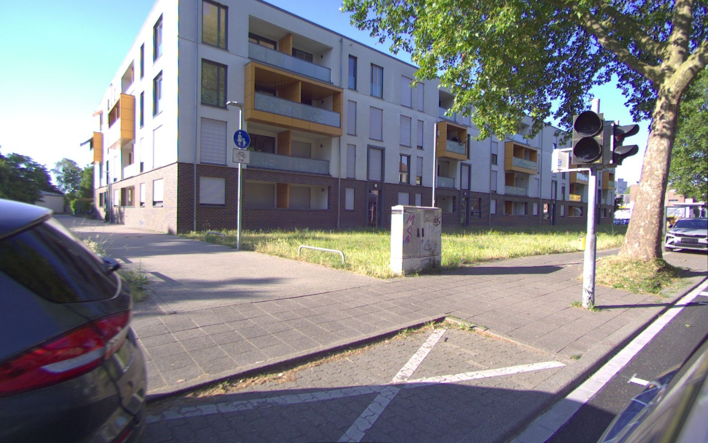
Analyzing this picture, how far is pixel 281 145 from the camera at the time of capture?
23.1 metres

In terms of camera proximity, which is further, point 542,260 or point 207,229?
point 207,229

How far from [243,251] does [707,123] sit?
50.3 m

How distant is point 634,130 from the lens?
18.3ft

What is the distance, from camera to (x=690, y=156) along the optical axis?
4081 cm

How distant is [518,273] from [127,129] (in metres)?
26.9

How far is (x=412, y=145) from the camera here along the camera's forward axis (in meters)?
29.3

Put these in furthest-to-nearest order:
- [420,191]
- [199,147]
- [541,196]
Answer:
[541,196] → [420,191] → [199,147]

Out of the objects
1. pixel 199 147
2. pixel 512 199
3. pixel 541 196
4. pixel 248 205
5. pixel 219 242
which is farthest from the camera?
pixel 541 196

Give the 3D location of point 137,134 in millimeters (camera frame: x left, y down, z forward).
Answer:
(14572, -5441, 25152)

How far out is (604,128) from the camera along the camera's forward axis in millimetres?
5641

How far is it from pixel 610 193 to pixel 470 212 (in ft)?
146

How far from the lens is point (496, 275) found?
26.1ft

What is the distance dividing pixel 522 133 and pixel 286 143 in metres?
13.4

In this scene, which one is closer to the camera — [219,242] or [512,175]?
[219,242]

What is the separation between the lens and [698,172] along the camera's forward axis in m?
43.8

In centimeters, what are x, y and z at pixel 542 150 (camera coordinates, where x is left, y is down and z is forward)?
(-2388, -796, 4522)

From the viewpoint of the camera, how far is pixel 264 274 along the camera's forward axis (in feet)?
24.0

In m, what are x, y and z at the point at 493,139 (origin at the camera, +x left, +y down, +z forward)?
(-14.91, -7.66, 37.70)

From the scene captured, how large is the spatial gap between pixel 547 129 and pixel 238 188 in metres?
41.4

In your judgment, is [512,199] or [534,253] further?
[512,199]

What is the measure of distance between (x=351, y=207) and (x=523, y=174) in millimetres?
28213

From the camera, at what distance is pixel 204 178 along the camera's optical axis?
62.1 feet
